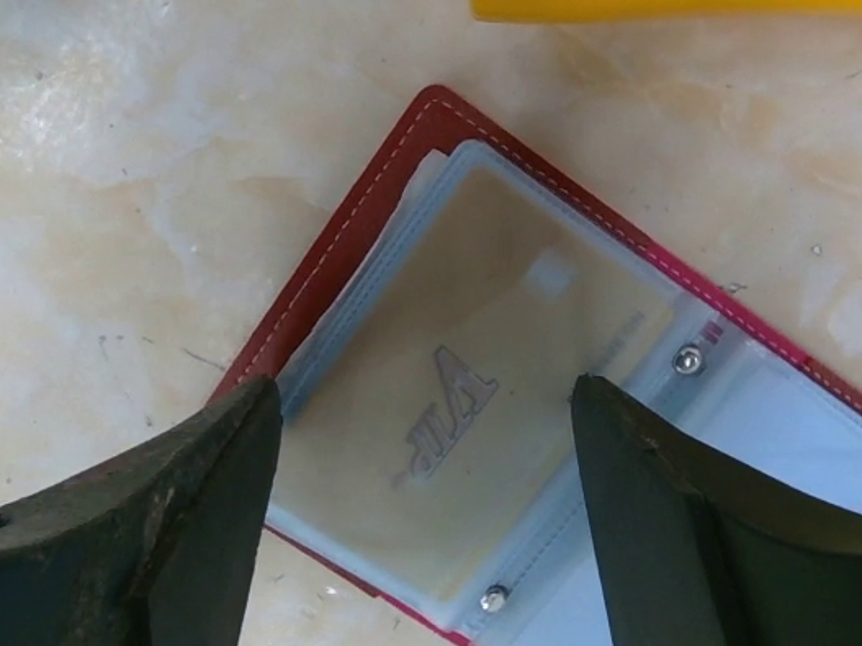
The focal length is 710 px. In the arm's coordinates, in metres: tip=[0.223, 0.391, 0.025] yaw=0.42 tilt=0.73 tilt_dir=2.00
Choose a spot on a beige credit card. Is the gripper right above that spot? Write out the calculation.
Beige credit card: pixel (426, 448)
Spot straight below the gripper: (430, 375)
Gap right in the picture ≈ -0.001 m
Gap up in the picture ≈ -0.017 m
Picture right, in the arm's axes = (cos(yaw), sin(yaw)) = (cos(0.42), sin(0.42)) = (0.913, 0.408)
Picture up, in the arm's axes = (-sin(yaw), cos(yaw)) = (-0.408, 0.913)
Move = gap right × picture right + gap up × picture up = -0.001 × (0.913, 0.408) + (-0.017) × (-0.408, 0.913) = (0.006, -0.016) m
Target = tip + move = (0.223, 0.391) + (0.006, -0.016) = (0.229, 0.375) m
Distance to move = √(0.006² + (-0.016)²) = 0.017 m
Lined up (within 0.02 m)? 0.017 < 0.02, so yes
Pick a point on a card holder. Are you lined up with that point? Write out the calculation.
Card holder: pixel (507, 293)
Spot straight below the gripper: (430, 375)
Gap right in the picture ≈ 0.017 m
Gap up in the picture ≈ 0.019 m
Picture right, in the arm's axes = (cos(yaw), sin(yaw)) = (cos(0.42), sin(0.42)) = (0.913, 0.408)
Picture up, in the arm's axes = (-sin(yaw), cos(yaw)) = (-0.408, 0.913)
Move = gap right × picture right + gap up × picture up = 0.017 × (0.913, 0.408) + 0.019 × (-0.408, 0.913) = (0.008, 0.024) m
Target = tip + move = (0.223, 0.391) + (0.008, 0.024) = (0.231, 0.415) m
Distance to move = √(0.008² + 0.024²) = 0.025 m
Lined up (within 0.02 m)? 0.025 ≥ 0.02, so no
